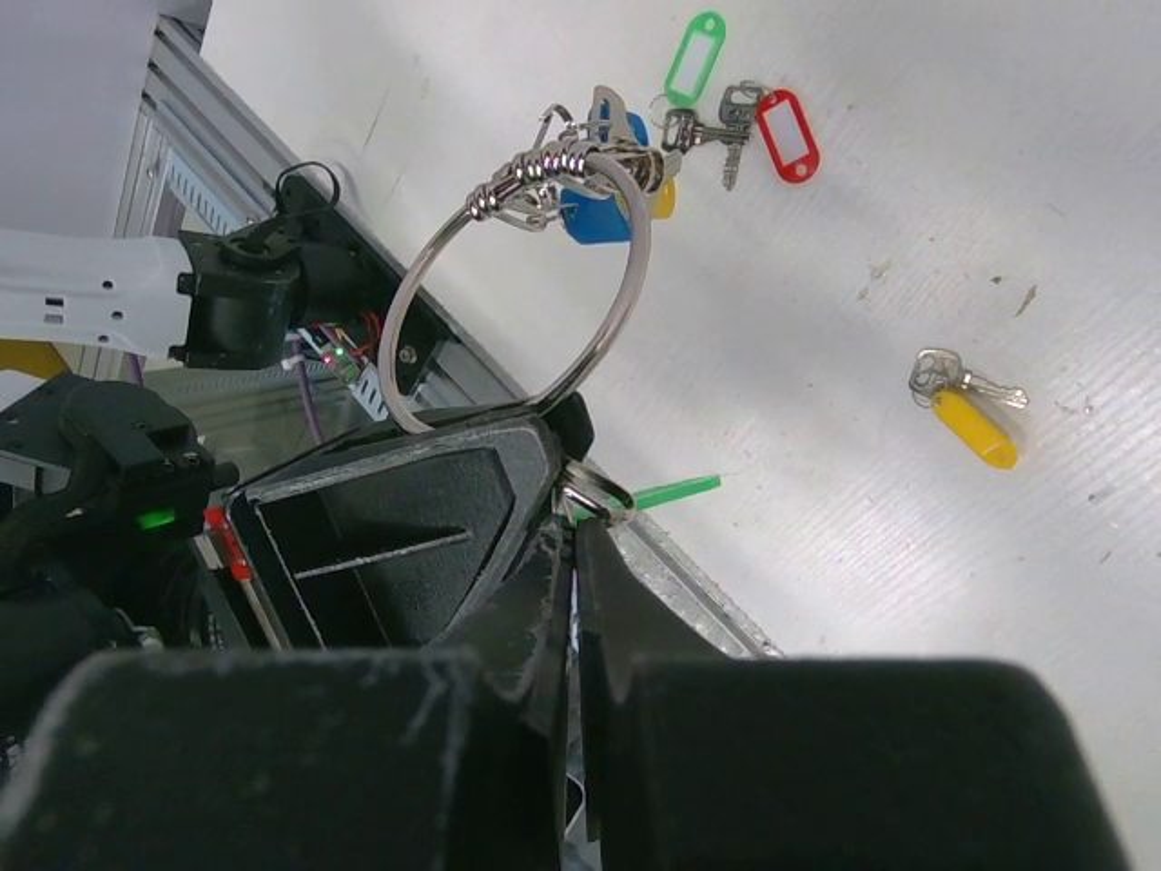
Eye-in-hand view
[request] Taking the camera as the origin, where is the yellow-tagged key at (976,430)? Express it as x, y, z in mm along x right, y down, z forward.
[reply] (191, -5, 340)
